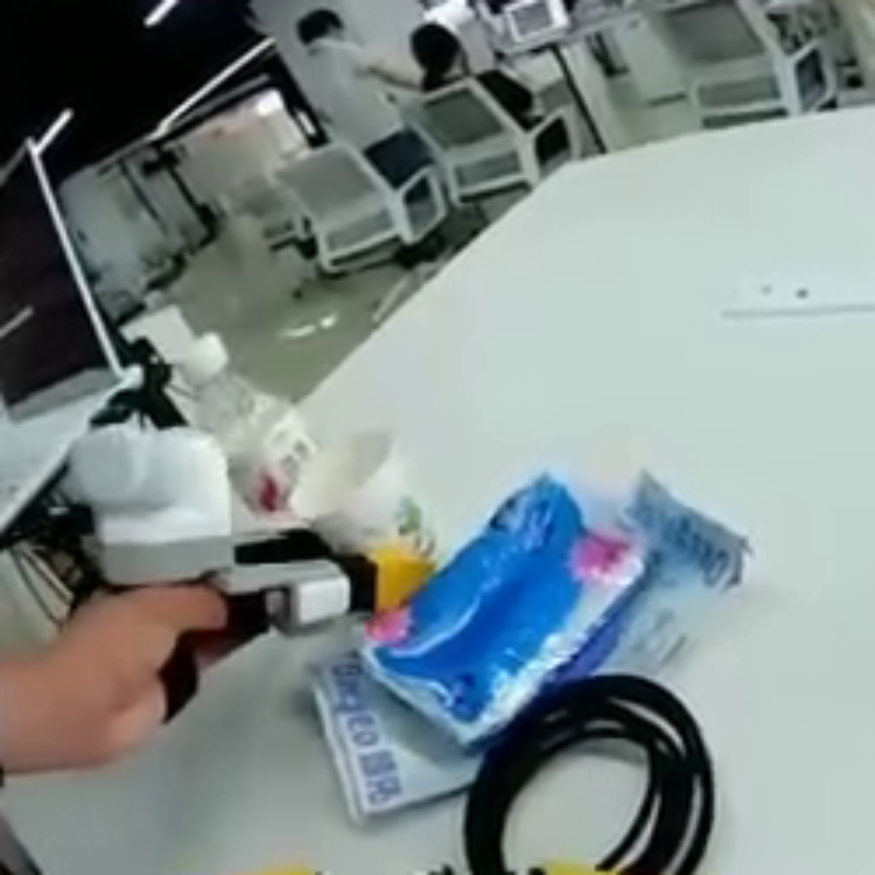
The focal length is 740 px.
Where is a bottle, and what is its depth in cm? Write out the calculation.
Pixel: (267, 439)
Endpoints: (195, 340), (293, 493)
Apparent size = √((293 − 195)² + (493 − 340)²) = 182 px
Real size ≈ 10.9 cm
Distance from the camera = focal length × real size ÷ apparent size = 740 × 10.9 ÷ 182 = 44.3 cm
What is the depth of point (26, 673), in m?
0.29
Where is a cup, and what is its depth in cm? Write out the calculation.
Pixel: (351, 495)
Endpoints: (319, 533), (412, 491)
Apparent size = √((412 − 319)² + (533 − 491)²) = 102 px
Real size ≈ 5.6 cm
Distance from the camera = focal length × real size ÷ apparent size = 740 × 5.6 ÷ 102 = 40.6 cm
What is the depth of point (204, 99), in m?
5.00
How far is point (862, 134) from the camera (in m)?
0.67
